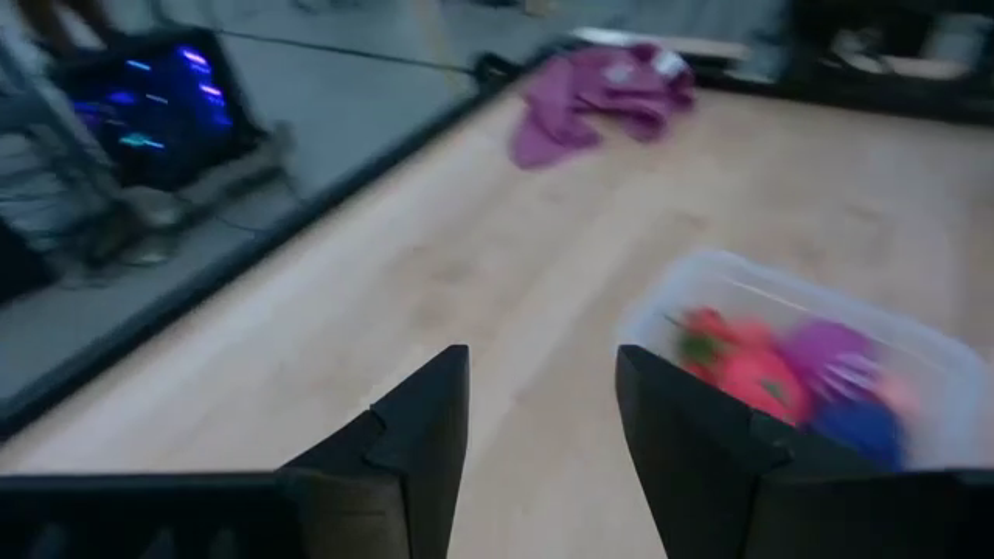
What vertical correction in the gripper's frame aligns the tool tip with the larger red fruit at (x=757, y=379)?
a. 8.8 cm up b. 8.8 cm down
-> b
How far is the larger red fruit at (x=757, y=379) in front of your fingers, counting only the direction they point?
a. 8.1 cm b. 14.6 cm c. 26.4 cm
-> b
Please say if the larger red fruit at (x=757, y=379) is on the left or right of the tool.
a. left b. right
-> b
